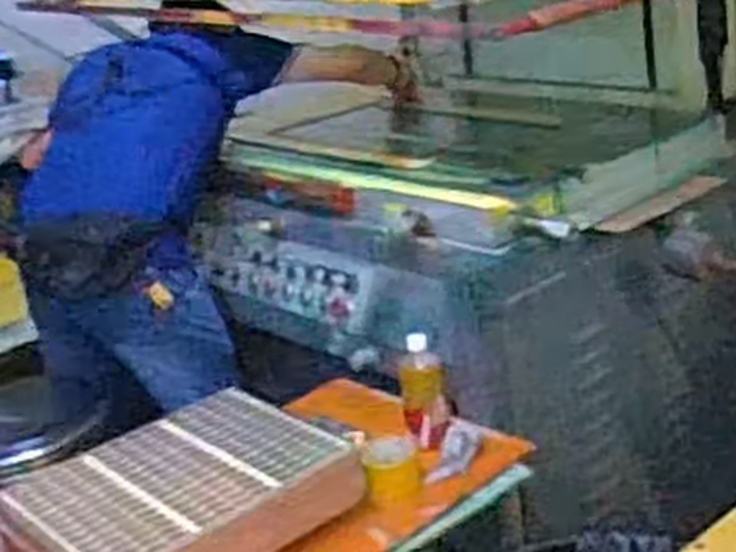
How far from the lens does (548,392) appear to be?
1949 millimetres

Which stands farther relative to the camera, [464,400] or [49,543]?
[464,400]

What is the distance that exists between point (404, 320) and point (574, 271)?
31.8 cm

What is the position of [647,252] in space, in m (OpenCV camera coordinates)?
(0.499, -0.042, 1.964)

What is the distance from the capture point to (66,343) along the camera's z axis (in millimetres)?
2262

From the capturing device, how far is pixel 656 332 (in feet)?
7.029

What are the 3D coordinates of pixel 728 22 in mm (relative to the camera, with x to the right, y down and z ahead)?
(872, -612, 2608)

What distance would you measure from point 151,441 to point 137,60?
0.958 metres

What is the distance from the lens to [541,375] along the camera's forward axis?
192.6cm

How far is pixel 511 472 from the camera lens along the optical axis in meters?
1.814

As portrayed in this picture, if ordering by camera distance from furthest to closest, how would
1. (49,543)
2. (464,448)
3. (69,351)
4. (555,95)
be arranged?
(555,95), (69,351), (464,448), (49,543)

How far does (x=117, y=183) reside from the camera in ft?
7.997

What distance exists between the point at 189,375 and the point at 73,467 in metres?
0.561

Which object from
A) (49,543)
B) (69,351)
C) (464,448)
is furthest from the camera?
(69,351)

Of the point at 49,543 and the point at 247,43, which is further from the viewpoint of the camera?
the point at 247,43

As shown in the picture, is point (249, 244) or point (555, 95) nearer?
point (249, 244)

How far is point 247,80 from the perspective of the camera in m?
2.442

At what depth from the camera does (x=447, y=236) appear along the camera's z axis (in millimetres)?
2012

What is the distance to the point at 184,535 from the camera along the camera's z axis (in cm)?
151.1

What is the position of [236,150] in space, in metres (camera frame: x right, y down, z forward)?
(-0.281, -0.272, 2.431)

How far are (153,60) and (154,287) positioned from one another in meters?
0.502

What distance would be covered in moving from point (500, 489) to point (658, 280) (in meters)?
0.559

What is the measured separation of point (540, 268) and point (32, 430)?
41.25 inches
